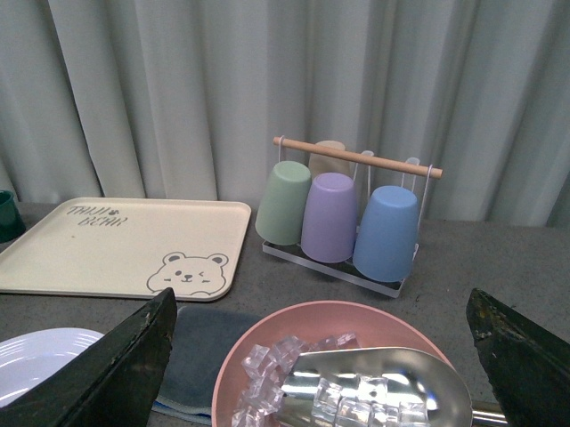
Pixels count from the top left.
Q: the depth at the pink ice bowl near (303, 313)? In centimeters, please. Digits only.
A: 35.5
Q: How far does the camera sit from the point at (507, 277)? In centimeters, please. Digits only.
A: 54.3
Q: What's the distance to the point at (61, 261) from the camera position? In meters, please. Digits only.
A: 0.569
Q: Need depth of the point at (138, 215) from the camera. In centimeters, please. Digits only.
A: 69.1
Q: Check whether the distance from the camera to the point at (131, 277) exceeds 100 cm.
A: nope
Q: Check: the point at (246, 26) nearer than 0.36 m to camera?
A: nope
